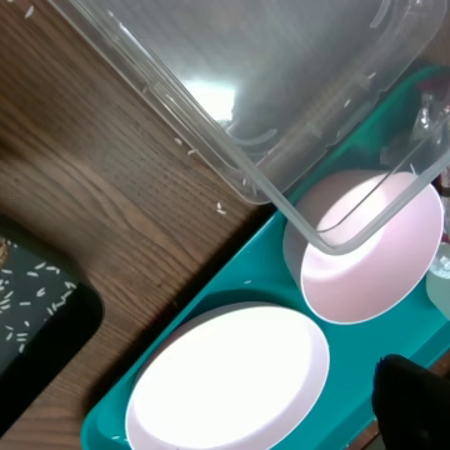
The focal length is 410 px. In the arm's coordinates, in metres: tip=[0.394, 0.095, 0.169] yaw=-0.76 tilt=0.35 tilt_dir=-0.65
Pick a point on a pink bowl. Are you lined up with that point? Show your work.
Pink bowl: at (356, 283)
Spot straight below the gripper: (82, 170)
Gap right in the image ≈ 0.208 m
Gap up in the image ≈ -0.106 m
Image right, in the arm's axes = (cos(yaw), sin(yaw)) = (cos(-0.76), sin(-0.76)) = (0.725, -0.689)
Image up, in the arm's axes = (-sin(yaw), cos(yaw)) = (0.689, 0.725)
Move = gap right × image right + gap up × image up = 0.208 × (0.725, -0.689) + (-0.106) × (0.689, 0.725) = (0.078, -0.220) m
New position = tip + move = (0.394, 0.095) + (0.078, -0.220) = (0.472, -0.125) m
Distance to move = √(0.078² + (-0.220)²) = 0.233 m
Lined up (within 0.02 m)? 0.233 ≥ 0.02, so no
